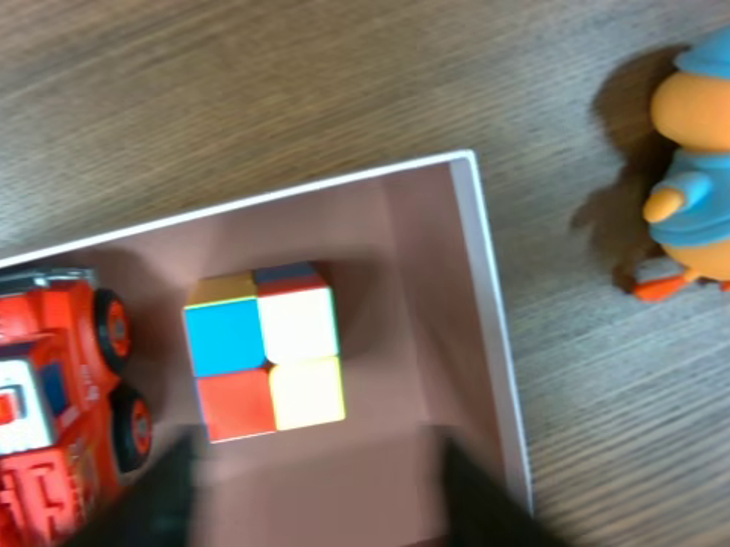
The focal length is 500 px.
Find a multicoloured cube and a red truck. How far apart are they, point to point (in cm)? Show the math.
Multicoloured cube: at (260, 313), depth ~ 16.5 cm
Red truck: at (23, 418), depth ~ 14.6 cm
Offset across the image ~ 7.5 cm
Depth offset = 16.5 - 14.6 = 1.9 cm
Total distance = sqrt(offset across the image**2 + depth offset**2) = sqrt(7.5**2 + 1.9**2) = 7.7 cm
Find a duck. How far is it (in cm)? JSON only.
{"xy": [726, 202], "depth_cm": 19.1}
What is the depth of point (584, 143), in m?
0.221
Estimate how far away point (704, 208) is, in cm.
19.5
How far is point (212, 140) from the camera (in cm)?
20.1
